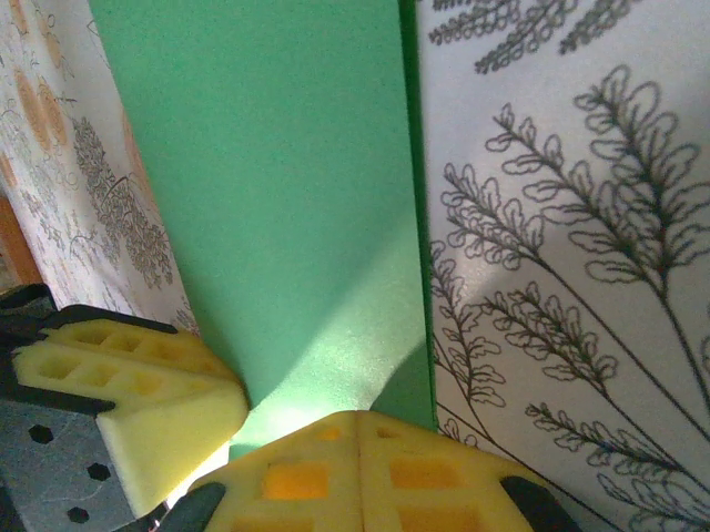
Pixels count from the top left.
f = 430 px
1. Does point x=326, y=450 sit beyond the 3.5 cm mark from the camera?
Yes
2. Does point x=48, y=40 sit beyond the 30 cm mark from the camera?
No
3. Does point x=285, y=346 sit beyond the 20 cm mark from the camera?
No
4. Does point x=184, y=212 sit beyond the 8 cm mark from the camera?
Yes
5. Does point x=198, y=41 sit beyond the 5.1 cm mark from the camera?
Yes
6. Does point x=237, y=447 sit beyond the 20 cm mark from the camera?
No
